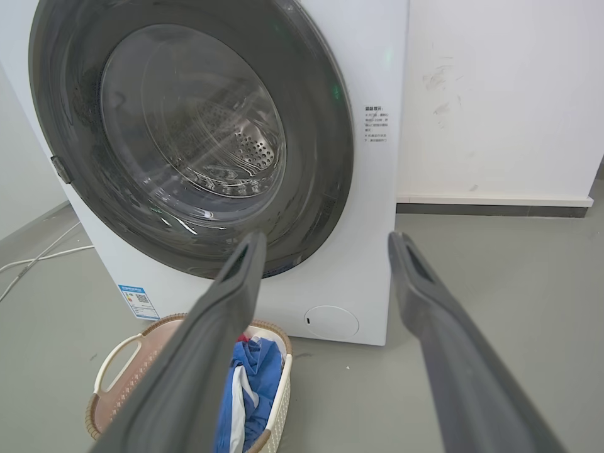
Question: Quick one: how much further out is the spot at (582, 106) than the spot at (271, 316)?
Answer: It's 6 inches deeper.

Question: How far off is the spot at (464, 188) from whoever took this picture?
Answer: Around 41 inches.

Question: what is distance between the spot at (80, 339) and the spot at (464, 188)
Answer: 48 inches

